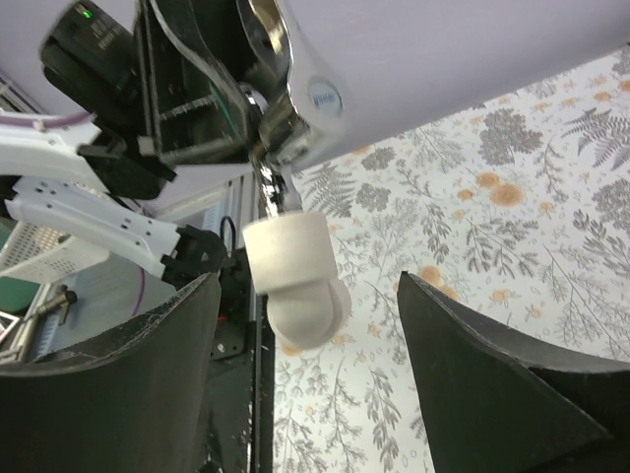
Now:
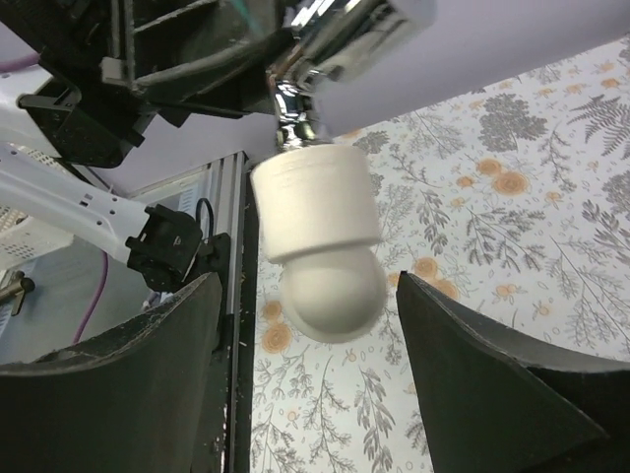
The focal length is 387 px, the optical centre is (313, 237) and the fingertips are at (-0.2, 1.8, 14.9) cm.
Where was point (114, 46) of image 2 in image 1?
[147, 125]
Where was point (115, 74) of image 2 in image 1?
[149, 148]
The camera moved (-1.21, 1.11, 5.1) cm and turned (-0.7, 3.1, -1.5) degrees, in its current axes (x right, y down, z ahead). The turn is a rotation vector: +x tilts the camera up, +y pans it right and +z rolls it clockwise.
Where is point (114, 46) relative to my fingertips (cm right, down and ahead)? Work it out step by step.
In image 1: (147, 125)
Lens distortion: small
Without the rotation = (147, 125) rotated by (0.7, -3.1, 1.5) degrees = (124, 112)
Shift in y = 112 - 46 = 66 px
Pixels from centre = 112 - 237 = -125 px
Depth = (focal length · move down - pixels from centre · move ahead) / shift = (387 · 1.11 - (-125) · 5.1) / 66 = (429.57 - (-637.5)) / 66 = 1067.07 / 66 = 16.2 cm
Right of the camera = (x - centre x) · depth / focal length = (114 - 313) · 16.2 / 387 = -8.3 cm
Down from the camera = (y - centre y) · depth / focal length = (46 - 237) · 16.2 / 387 = -8.0 cm
Offset = (right, down, depth) - fingertips = (-8.3, -8.0, 16.2) - (-0.2, 1.8, 14.9) = (-8.1, -9.8, 1.3) cm
Would closing now pinch that exact spot? no
